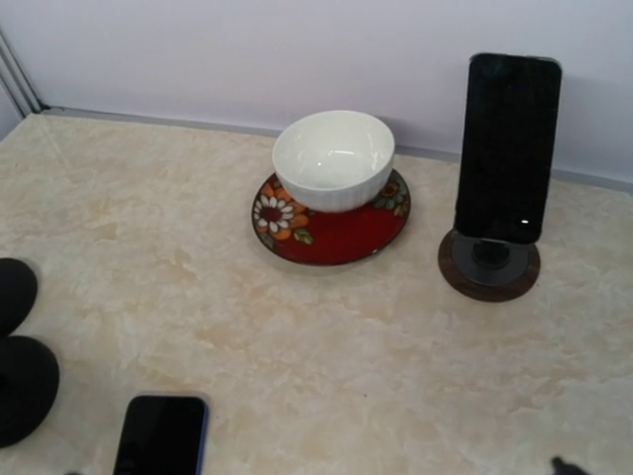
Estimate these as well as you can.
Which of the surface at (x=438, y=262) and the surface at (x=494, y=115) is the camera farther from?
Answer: surface at (x=438, y=262)
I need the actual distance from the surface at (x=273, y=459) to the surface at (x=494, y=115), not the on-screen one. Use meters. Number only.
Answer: 0.306
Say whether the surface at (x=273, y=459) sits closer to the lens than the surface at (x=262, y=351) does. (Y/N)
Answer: Y
